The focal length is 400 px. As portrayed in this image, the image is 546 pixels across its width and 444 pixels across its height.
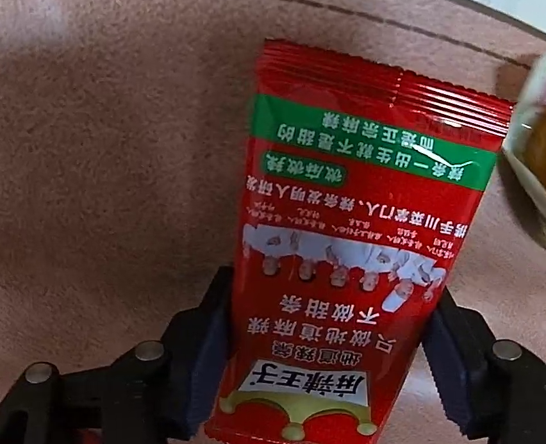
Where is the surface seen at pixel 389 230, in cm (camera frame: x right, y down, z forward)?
(2.6, 0.2, 8.6)

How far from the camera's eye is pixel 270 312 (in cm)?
9.8

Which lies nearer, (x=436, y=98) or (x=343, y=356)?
(x=436, y=98)

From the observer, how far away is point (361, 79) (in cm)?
7.5

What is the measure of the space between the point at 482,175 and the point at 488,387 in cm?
4.8

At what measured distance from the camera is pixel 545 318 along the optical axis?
15.5cm

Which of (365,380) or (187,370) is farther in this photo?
(365,380)

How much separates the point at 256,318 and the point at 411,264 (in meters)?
0.041

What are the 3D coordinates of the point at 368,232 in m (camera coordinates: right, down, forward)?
(0.022, 0.003, 0.087)

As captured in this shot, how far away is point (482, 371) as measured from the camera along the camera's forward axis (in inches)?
2.81

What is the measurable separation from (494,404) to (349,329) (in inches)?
1.69

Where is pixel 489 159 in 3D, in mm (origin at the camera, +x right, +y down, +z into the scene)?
(49, -13, 79)

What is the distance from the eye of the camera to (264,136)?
0.083 meters

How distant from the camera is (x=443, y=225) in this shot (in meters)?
0.085

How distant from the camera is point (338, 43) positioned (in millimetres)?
110

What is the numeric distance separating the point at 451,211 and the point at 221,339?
65mm

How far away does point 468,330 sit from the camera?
0.280ft

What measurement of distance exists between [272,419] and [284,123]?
0.087m

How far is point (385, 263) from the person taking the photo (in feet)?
0.295
